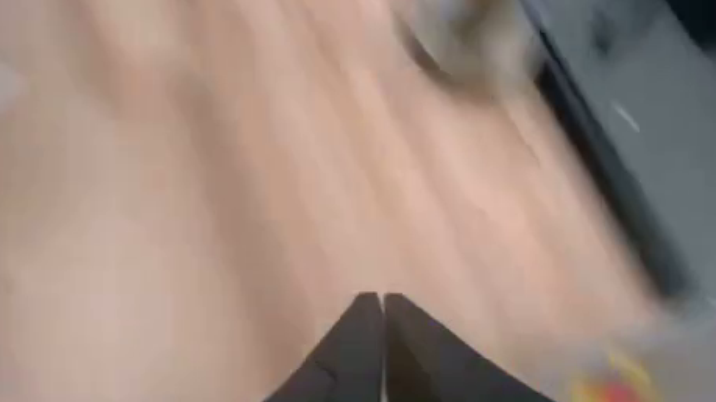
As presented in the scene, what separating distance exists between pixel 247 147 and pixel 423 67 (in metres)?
0.146

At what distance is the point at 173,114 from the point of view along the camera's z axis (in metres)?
0.292

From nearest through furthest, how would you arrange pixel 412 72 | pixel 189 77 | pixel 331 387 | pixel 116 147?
1. pixel 331 387
2. pixel 116 147
3. pixel 189 77
4. pixel 412 72

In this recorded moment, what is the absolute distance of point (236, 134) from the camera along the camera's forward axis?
300 millimetres

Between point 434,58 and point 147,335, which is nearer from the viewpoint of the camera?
point 147,335

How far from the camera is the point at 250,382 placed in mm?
253

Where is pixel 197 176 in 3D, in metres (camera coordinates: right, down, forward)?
(-0.091, -0.014, 0.283)

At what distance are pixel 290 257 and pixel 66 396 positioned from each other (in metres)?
0.129

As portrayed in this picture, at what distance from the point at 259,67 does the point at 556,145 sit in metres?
0.223

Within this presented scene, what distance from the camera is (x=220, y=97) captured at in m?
0.306

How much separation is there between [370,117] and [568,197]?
0.157m

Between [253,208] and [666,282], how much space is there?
0.941 feet

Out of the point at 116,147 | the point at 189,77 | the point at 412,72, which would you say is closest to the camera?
the point at 116,147

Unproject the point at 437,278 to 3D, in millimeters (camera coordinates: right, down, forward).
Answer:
(48, 48, 312)

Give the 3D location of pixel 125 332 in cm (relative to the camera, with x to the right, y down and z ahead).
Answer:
(-11.5, 6.5, 24.1)

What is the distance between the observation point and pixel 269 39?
1.091 feet

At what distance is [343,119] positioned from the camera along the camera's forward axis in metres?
0.330

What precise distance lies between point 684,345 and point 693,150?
177.9 cm

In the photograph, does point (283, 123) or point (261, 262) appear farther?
point (283, 123)

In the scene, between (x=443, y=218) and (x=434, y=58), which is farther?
(x=434, y=58)

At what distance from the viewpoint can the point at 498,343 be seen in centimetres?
30.9

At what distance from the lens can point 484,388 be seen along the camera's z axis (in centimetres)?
6.5

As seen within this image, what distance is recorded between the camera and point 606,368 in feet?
1.027
